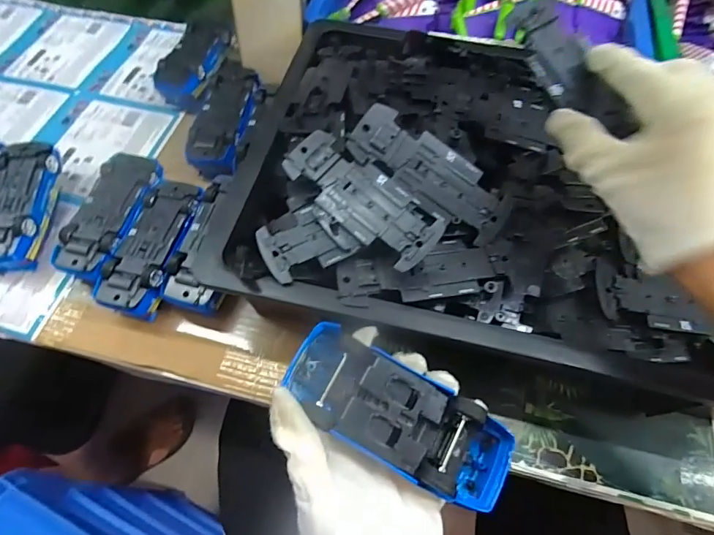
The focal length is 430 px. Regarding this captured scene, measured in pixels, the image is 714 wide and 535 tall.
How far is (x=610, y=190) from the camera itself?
24.0cm

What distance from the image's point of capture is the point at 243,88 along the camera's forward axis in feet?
1.525

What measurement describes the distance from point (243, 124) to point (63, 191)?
0.203m

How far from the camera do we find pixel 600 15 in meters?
0.474

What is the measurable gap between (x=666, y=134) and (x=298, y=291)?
23.1 centimetres

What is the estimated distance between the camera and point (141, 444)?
0.938 m

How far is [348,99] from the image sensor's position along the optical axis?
14.63 inches

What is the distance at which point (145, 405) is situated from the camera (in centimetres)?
94.6

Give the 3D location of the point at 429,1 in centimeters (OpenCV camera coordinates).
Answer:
(8.1, -29.9, 47.6)

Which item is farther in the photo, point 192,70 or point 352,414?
point 192,70

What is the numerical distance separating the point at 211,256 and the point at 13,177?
26.3cm

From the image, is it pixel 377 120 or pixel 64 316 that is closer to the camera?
pixel 377 120

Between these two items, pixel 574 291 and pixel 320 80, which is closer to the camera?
pixel 574 291

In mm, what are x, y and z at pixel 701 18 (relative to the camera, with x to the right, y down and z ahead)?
(409, -295, 504)

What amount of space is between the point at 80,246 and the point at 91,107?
24.3 centimetres

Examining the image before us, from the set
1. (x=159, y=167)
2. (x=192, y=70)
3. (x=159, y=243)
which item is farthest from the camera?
(x=192, y=70)

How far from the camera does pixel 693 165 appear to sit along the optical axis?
0.206m

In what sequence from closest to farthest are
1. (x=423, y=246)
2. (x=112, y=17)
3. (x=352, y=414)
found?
1. (x=352, y=414)
2. (x=423, y=246)
3. (x=112, y=17)

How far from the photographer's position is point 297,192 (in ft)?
1.089

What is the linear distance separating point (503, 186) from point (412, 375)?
0.184 m

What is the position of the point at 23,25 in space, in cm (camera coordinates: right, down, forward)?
(-48.8, -35.4, 62.1)

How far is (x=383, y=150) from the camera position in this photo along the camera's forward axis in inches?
12.03

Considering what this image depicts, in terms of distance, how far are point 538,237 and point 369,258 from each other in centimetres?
12.9
